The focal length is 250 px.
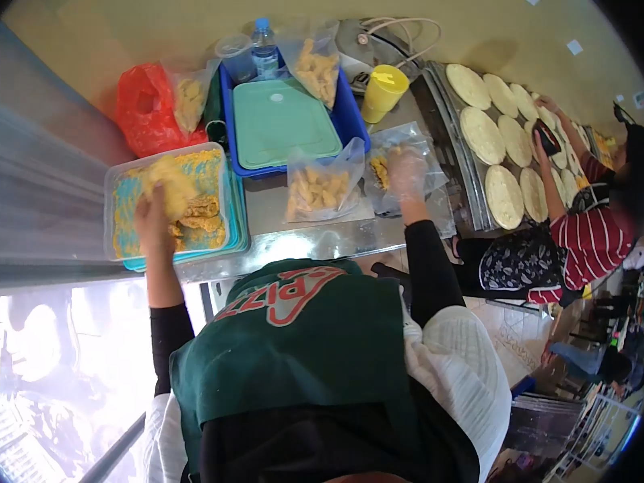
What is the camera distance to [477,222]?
63.3cm

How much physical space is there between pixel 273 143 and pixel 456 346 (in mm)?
504

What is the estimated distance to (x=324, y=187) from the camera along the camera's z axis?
533 mm

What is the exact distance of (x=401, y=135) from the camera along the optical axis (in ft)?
1.980

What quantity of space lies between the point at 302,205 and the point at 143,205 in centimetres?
32.8

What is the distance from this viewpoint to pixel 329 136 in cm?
51.3

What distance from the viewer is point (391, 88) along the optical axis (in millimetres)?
487

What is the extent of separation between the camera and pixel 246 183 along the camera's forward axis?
0.591 meters

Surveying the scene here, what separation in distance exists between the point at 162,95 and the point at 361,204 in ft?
1.877

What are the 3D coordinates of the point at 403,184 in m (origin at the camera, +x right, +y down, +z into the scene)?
(0.155, -0.107, 0.443)

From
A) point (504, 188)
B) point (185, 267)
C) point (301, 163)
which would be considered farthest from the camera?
point (504, 188)

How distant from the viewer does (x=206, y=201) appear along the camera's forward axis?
427 millimetres

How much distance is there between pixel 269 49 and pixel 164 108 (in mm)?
307

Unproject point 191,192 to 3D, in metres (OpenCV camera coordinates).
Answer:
(-0.193, -0.074, 0.327)

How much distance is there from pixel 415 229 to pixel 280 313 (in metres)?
0.318

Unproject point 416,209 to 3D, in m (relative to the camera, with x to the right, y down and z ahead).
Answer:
(0.180, -0.060, 0.439)

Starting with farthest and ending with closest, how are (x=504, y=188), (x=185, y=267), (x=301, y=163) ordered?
(x=504, y=188) > (x=185, y=267) > (x=301, y=163)

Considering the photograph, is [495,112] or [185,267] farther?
[495,112]

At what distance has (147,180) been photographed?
0.310 meters

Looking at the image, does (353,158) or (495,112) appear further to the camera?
(495,112)

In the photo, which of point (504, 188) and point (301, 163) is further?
point (504, 188)

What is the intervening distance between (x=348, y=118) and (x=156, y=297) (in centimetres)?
54.2

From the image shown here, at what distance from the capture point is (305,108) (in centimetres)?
54.4
